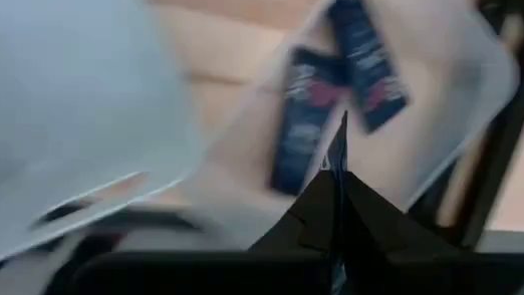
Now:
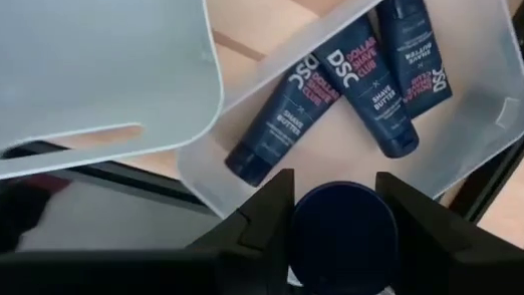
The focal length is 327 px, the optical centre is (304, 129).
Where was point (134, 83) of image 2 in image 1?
[140, 135]
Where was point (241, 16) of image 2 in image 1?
[217, 53]
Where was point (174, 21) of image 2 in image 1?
[160, 73]
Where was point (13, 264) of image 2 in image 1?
on the gripper
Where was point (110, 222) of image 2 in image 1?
hidden
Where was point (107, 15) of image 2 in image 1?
[104, 83]
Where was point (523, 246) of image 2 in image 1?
out of view
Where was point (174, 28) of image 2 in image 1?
[161, 79]
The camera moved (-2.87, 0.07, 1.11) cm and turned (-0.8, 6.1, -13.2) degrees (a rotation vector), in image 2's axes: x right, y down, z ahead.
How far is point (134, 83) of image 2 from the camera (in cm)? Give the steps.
Match in image 1: (140, 135)
Lens distortion: small
With the camera's turn undone = (140, 135) rotated by (0.8, -6.1, 13.2) degrees = (98, 87)
Shift in x = 98 - 134 = -36 px
Pixels from centre = 98 - 304 = -206 px
Depth = (focal length × move right - pixels from centre × move ahead) / shift = (327 × (-2.87) - (-206) × 1.11) / (-36) = (-938.49 - (-228.66)) / (-36) = -709.83 / (-36) = 19.7 cm
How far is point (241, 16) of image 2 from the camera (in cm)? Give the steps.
Match in image 1: (217, 53)
Lens distortion: small
With the camera's turn undone = (217, 53) rotated by (0.8, -6.1, 13.2) degrees = (200, 23)
Shift in x = 200 - 241 = -41 px
Pixels from centre = 200 - 304 = -104 px
Depth = (focal length × move right - pixels from centre × move ahead) / shift = (327 × (-2.87) - (-104) × 1.11) / (-41) = (-938.49 - (-115.44)) / (-41) = -823.05 / (-41) = 20.1 cm
